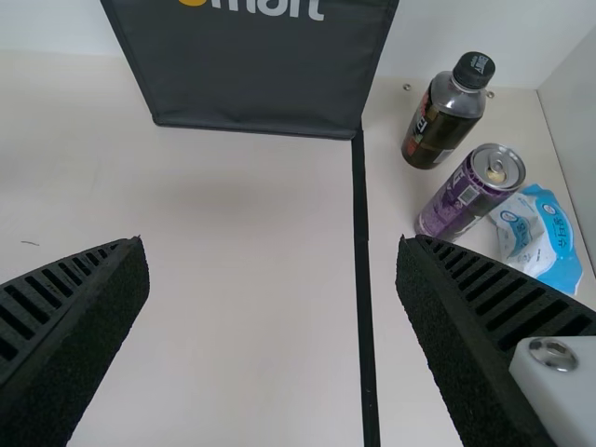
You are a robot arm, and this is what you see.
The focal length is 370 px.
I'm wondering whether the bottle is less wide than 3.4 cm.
No.
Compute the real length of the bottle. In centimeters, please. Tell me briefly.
Best guess, 16.7 cm.
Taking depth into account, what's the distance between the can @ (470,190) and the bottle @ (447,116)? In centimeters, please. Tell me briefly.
My estimate is 11.6 cm.
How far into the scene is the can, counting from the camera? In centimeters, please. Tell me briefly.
It's 36.1 cm away.
